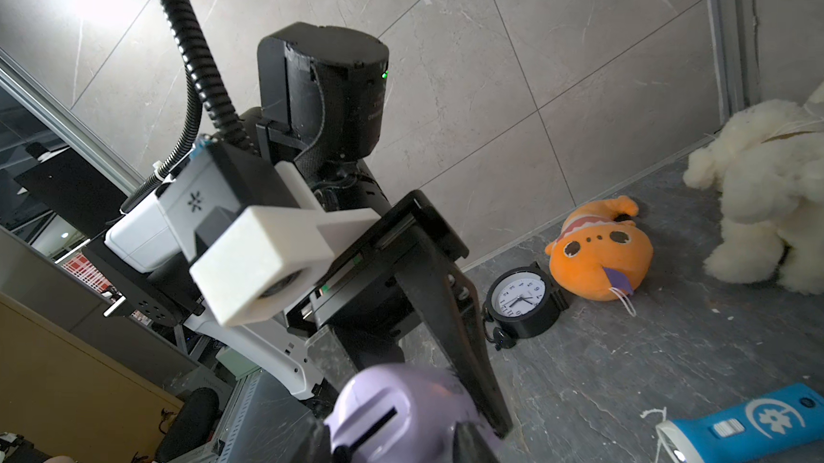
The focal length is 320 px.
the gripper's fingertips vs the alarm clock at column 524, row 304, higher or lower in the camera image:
lower
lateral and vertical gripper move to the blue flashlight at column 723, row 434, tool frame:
275 millimetres right, then 160 millimetres down
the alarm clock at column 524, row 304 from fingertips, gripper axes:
194 millimetres right, then 196 millimetres down, then 342 millimetres forward
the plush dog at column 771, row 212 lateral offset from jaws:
361 millimetres right
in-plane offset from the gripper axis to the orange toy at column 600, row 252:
255 millimetres right, then 92 millimetres down
